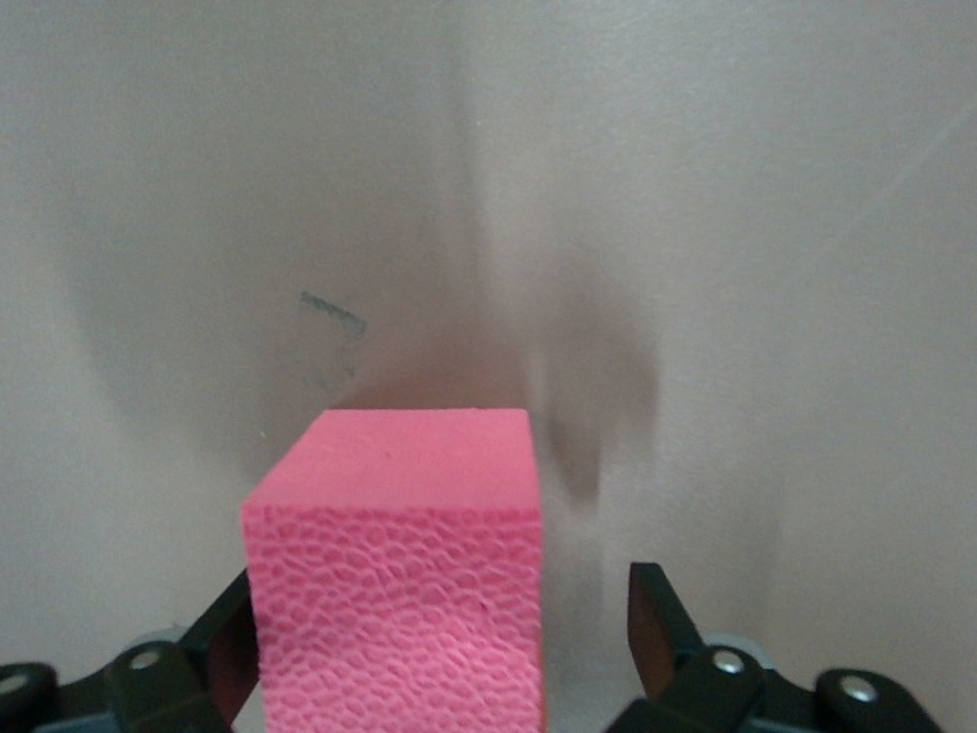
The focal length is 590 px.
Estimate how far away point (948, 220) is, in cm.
15.5
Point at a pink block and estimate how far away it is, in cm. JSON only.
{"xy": [394, 526], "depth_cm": 11.5}
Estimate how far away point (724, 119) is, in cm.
15.0
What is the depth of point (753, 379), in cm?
16.7
